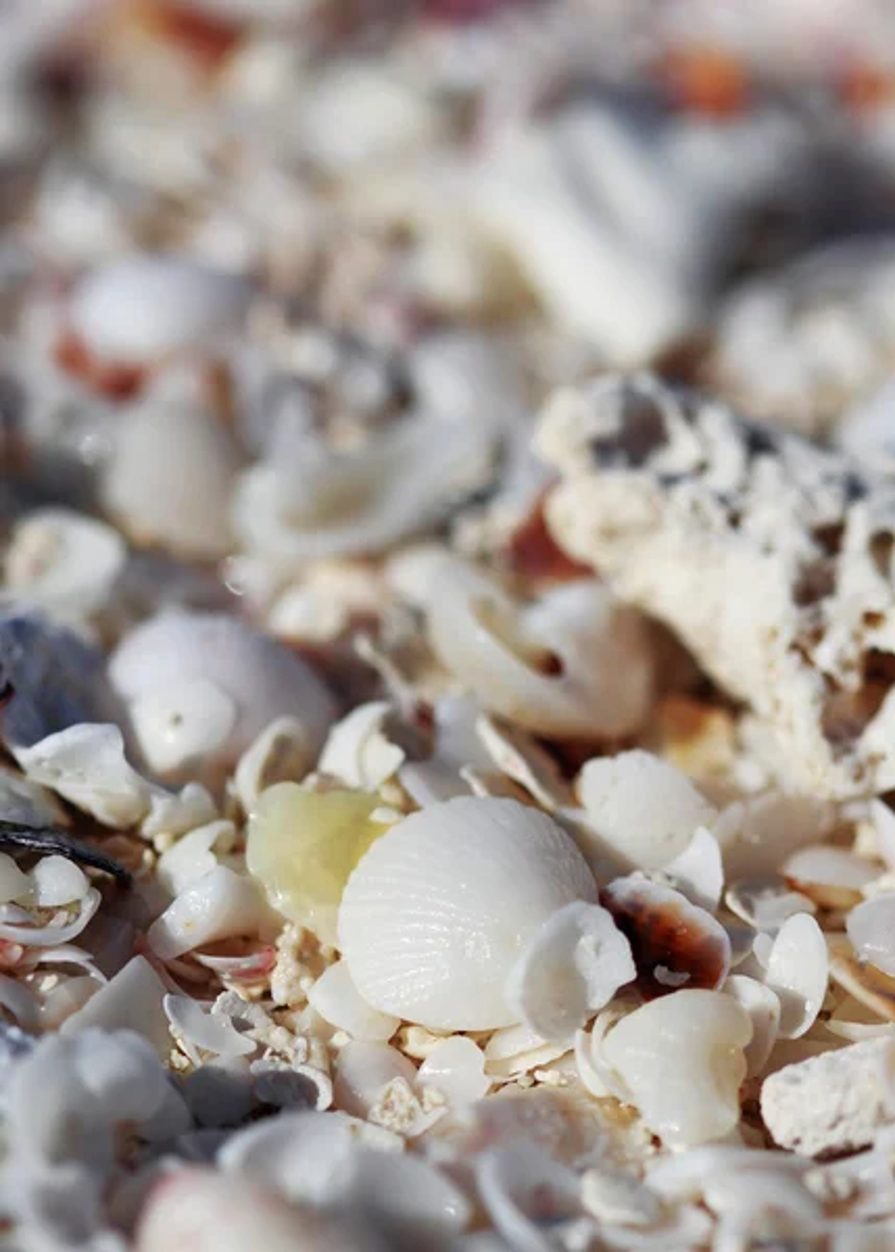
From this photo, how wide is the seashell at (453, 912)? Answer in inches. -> 0.6 in or so.
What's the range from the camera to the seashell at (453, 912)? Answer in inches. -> Maybe 4.6 in.
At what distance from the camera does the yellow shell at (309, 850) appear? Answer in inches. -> The yellow shell at (309, 850) sits about 4.8 in away.
